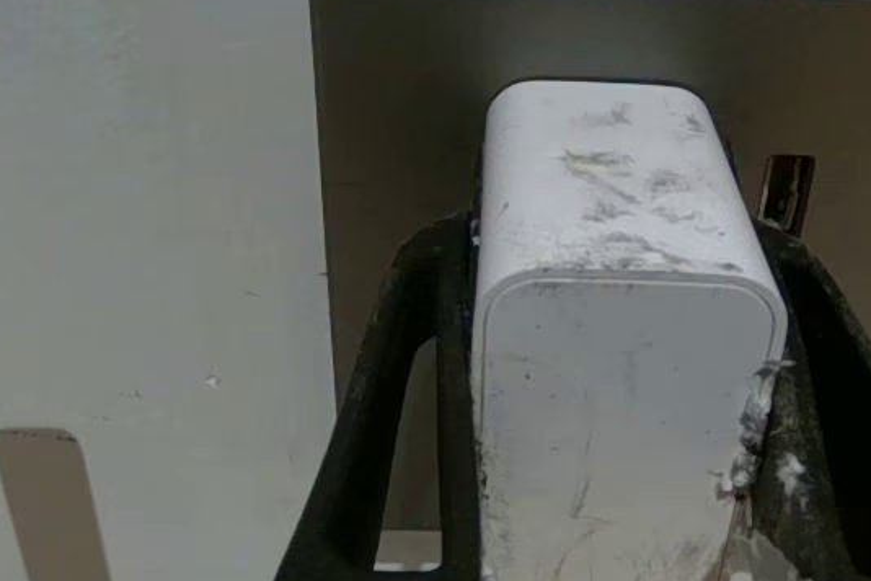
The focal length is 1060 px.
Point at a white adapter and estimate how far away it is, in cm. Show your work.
Pixel: (628, 307)
Edge pixels: (474, 375), (767, 388)
Size in pixels = √((767 − 474)² + (388 − 375)²) = 293 px
Physical size ≈ 2.8 cm
Depth = focal length × physical size / size in pixels = 1060 × 2.8 / 293 = 10.1 cm
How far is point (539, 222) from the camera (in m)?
0.10
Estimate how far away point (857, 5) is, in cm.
12.5
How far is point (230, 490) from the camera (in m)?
0.17
